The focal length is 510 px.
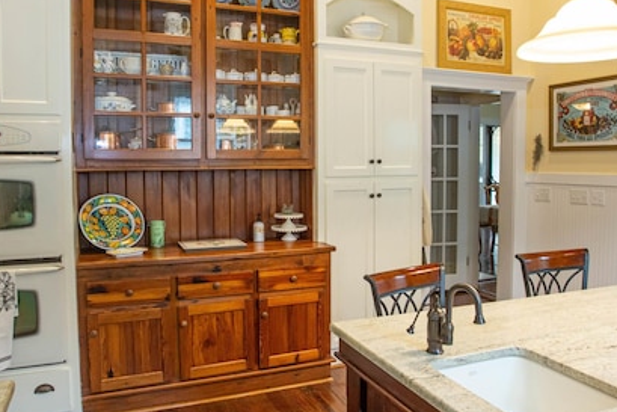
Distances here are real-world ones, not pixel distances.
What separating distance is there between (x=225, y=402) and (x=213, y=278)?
0.73 metres

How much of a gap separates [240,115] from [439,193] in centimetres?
261

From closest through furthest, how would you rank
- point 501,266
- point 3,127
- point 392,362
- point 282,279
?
point 392,362 → point 3,127 → point 282,279 → point 501,266

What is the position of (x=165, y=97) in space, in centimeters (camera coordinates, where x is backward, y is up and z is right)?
(-314, 67, -88)

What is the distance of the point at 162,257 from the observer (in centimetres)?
292

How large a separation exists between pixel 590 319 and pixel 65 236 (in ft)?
7.91

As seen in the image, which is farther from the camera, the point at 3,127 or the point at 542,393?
the point at 3,127

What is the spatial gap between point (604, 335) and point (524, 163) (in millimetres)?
3086

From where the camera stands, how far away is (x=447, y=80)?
403cm

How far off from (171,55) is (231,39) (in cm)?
39

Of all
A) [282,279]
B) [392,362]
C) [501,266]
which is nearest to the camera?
[392,362]

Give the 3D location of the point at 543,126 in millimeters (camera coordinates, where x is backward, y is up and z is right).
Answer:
(-4304, 689, 2023)

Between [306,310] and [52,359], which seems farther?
[306,310]

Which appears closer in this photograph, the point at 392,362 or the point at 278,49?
the point at 392,362

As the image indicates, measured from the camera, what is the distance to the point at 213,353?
119 inches

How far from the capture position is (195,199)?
3410mm

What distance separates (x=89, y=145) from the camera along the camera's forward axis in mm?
2929

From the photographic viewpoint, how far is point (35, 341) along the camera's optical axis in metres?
2.65

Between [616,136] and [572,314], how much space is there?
96.3 inches

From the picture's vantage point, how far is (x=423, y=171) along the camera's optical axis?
3952 millimetres

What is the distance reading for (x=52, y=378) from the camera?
2.69 metres

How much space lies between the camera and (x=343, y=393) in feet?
10.3

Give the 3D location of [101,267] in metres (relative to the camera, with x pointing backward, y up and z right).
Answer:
(-2.78, -0.33, -1.11)
